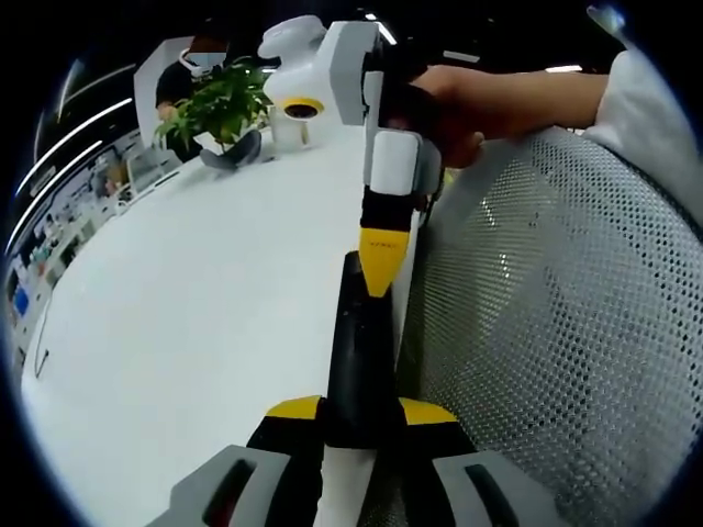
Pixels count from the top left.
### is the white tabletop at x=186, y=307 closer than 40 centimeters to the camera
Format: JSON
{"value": true}

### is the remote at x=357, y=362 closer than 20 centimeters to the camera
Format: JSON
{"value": true}

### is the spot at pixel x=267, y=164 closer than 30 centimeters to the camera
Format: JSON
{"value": false}

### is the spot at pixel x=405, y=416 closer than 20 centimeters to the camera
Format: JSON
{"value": true}

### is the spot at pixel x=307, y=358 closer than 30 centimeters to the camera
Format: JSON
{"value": true}

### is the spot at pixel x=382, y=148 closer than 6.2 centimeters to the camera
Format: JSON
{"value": false}

